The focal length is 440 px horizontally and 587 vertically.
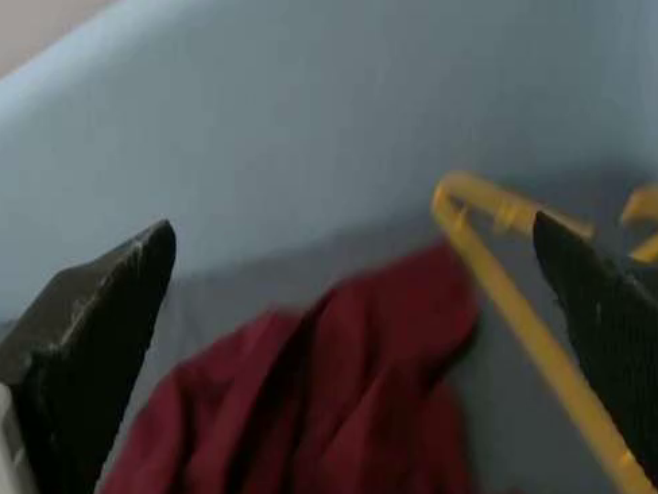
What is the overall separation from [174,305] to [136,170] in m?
0.197

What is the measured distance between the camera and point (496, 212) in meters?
0.588

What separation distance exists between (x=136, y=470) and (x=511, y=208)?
1.714ft

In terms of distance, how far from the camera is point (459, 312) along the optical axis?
0.502m

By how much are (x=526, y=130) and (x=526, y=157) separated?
0.112 feet

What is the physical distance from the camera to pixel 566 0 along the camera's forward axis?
19.21 inches

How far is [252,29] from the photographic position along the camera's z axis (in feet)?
1.856

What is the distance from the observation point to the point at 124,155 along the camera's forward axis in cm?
71.9

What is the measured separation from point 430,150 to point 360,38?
0.156 m

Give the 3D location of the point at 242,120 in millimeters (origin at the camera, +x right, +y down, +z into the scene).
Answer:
(-127, -139, 635)

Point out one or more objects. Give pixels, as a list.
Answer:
- garment (309, 429)
- hanger (537, 336)

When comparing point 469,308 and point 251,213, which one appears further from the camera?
point 251,213

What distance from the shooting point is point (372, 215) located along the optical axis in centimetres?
69.3

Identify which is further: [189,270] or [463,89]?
[189,270]

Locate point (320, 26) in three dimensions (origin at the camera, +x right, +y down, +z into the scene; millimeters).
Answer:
(-11, -207, 543)

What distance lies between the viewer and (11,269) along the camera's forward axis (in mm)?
941

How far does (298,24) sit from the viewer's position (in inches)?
21.57
